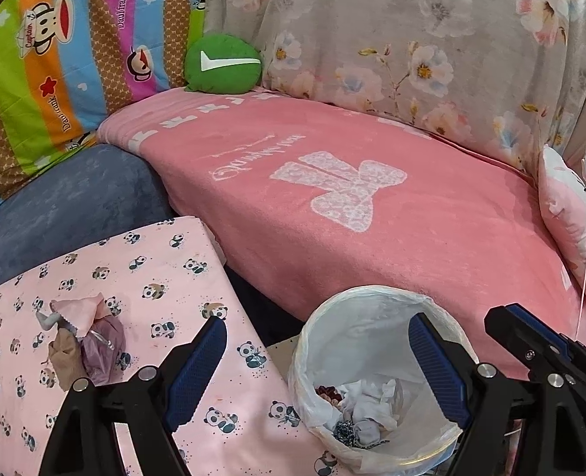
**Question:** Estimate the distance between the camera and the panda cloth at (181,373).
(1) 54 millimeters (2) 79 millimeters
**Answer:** 2

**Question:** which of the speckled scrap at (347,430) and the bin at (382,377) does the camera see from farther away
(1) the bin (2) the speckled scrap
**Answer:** 1

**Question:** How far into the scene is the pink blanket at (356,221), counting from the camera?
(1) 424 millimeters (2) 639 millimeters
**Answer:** 1

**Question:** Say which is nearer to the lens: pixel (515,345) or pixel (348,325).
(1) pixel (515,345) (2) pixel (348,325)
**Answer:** 1

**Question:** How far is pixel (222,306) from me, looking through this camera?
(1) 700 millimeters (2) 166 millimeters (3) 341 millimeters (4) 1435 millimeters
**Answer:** 3

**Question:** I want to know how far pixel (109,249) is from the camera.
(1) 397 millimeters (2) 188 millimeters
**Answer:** 1

